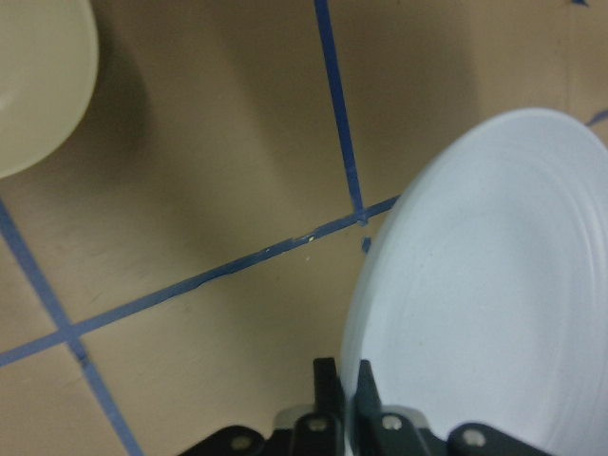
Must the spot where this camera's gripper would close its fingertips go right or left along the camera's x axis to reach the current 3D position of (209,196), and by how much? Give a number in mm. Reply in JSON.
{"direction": "left", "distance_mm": 83}

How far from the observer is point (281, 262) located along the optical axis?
0.365m

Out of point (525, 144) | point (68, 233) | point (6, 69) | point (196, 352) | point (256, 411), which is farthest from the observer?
point (256, 411)

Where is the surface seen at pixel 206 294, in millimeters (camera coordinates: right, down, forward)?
(-79, 52, 348)

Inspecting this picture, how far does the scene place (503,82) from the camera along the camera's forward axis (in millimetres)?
387

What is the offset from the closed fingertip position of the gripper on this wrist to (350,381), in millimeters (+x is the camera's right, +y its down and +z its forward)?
(1, -9, -20)

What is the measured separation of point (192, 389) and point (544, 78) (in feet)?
1.375

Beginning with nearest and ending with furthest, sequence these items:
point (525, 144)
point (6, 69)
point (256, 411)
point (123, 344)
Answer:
1. point (525, 144)
2. point (6, 69)
3. point (123, 344)
4. point (256, 411)

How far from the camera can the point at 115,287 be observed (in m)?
0.318

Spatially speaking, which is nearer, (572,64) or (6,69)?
(6,69)

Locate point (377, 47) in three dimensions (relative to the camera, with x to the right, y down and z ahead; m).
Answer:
(0.054, -0.138, 0.333)

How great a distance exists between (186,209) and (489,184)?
0.672 ft

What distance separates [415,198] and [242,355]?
243 millimetres

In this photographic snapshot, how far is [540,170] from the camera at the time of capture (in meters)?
0.212

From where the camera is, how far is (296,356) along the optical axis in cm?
40.6

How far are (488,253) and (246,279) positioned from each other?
19.8 centimetres

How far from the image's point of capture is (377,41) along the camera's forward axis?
331 mm

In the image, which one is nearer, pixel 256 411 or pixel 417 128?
pixel 417 128

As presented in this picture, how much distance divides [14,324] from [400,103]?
1.073 ft

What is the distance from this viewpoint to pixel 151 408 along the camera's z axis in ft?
1.197

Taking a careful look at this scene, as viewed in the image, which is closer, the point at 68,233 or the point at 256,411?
the point at 68,233

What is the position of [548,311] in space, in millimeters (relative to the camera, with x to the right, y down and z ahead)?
(130, 44, 236)

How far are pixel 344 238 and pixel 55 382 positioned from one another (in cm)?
24.9

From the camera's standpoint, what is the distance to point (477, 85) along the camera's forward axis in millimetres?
379

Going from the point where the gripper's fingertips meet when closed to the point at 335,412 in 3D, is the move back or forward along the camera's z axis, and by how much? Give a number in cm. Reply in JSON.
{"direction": "back", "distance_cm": 3.7}

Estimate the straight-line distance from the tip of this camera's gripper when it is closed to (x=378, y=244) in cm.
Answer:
6.9

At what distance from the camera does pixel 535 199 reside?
219mm
